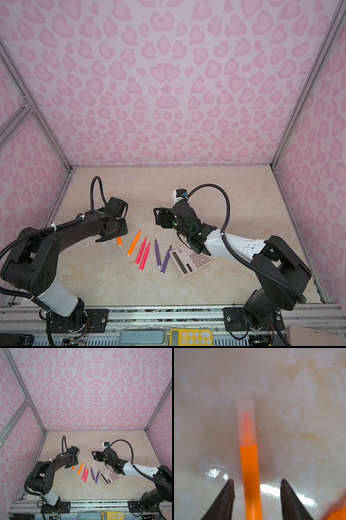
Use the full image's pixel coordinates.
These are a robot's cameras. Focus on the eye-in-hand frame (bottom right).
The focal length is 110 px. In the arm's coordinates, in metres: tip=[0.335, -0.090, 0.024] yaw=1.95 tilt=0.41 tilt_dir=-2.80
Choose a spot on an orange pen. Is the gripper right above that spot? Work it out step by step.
Orange pen: pixel (250, 478)
Going straight down, the gripper lands at: (255, 483)
Gap right in the image ≈ -0.004 m
Gap up in the image ≈ 0.005 m
Image right, in the arm's axes = (cos(yaw), sin(yaw)) = (cos(1.95), sin(1.95)) = (-0.370, 0.929)
Image up, in the arm's axes = (-sin(yaw), cos(yaw)) = (-0.929, -0.370)
Move = gap right · image right + gap up · image up = -0.004 · (-0.370, 0.929) + 0.005 · (-0.929, -0.370) = (-0.003, -0.006) m
Target = tip + move = (0.335, -0.090) + (-0.003, -0.006) = (0.332, -0.096) m
Length of the move = √((-0.003)² + (-0.006)²) = 0.007 m
Lined up (within 0.02 m)? 0.007 < 0.02, so yes
